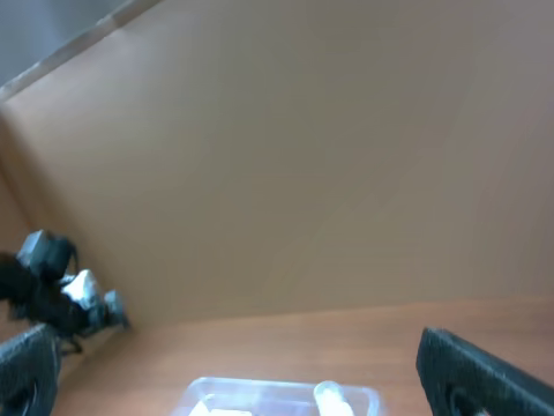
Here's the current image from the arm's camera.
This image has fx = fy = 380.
what depth is the spot at <290, 283> at
approx. 35 inches
Could you estimate how far the spot at <132, 372> is from the camera?
approx. 37 inches
Does the spot at <492, 112> appear closer to the camera than the spot at <74, 399> in this picture? Return a boolean.
true
